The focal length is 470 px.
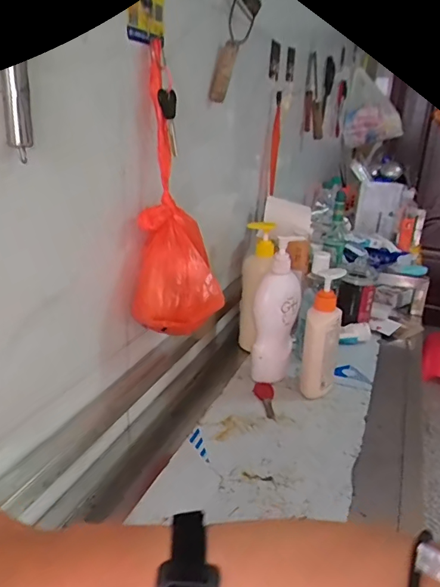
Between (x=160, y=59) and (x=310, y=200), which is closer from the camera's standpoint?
(x=160, y=59)

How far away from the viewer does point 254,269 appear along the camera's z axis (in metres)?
0.760

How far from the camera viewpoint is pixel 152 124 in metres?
0.510

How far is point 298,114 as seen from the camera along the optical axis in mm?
1139

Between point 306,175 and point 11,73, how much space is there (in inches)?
40.53

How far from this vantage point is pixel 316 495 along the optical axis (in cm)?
51.2

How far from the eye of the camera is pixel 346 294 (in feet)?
2.891

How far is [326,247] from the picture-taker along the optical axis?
1.086 m

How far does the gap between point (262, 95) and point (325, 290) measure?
43.2cm

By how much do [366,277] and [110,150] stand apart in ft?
1.788

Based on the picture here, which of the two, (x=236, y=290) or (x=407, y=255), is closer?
(x=236, y=290)

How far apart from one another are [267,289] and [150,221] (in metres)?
0.239

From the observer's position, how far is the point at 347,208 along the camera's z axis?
1583mm

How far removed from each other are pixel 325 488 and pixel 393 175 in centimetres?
118.3

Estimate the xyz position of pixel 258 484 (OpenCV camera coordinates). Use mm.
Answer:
(43, 216, 528)

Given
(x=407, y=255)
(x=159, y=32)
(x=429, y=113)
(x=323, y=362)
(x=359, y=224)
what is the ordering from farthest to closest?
(x=429, y=113)
(x=359, y=224)
(x=407, y=255)
(x=323, y=362)
(x=159, y=32)

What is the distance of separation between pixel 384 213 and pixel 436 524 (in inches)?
45.06

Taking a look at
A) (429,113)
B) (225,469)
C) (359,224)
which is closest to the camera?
(225,469)

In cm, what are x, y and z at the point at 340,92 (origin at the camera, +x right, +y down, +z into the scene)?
(37.2, -62.1, 144.9)

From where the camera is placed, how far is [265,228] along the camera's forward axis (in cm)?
75.7

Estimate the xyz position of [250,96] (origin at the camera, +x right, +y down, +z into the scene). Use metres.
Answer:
(0.058, -0.377, 0.895)

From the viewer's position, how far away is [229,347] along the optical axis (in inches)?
33.02

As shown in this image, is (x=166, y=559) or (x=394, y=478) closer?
(x=166, y=559)
